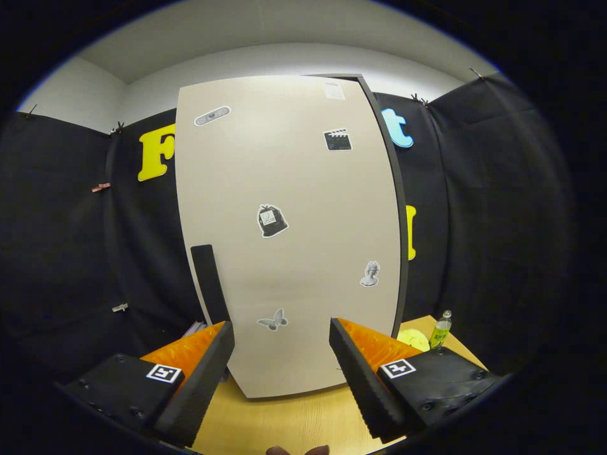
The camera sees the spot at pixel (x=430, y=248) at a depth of 0.869 m.
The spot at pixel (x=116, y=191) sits 0.675 m from the camera.
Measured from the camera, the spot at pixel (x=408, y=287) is 0.894 m away.
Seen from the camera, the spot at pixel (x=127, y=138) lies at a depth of 0.697 m.
